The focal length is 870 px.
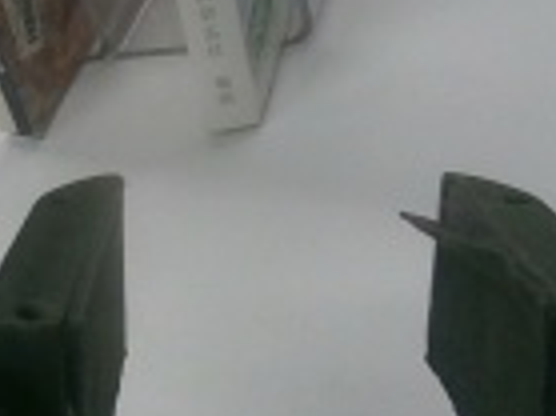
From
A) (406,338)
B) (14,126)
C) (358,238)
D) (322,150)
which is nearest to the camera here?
(406,338)

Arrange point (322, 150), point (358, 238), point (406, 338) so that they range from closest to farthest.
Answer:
point (406, 338), point (358, 238), point (322, 150)

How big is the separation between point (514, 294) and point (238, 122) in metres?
0.202

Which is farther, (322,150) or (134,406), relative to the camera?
(322,150)

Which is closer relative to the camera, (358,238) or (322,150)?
(358,238)

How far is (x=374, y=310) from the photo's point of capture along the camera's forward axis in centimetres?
21.6

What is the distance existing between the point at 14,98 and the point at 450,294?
8.96 inches

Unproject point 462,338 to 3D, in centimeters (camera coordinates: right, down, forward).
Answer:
(1.9, 1.3, 9.1)

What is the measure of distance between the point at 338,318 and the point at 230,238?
0.143 feet

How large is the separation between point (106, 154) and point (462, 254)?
21.1 cm

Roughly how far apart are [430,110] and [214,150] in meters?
0.067

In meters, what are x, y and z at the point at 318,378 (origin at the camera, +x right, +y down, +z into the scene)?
(0.009, 0.040, 0.205)

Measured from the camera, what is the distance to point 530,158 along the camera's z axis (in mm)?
242

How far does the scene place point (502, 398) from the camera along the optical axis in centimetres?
8.3

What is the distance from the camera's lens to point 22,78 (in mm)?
287

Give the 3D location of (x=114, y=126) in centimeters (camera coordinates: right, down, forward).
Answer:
(-5.7, -2.8, 29.6)

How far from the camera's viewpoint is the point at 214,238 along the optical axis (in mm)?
246

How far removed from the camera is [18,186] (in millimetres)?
283

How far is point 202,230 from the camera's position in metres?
0.249

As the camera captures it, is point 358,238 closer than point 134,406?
No

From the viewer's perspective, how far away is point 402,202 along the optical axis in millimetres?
240

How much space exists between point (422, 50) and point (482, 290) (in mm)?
212

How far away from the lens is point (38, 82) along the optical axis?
296 millimetres
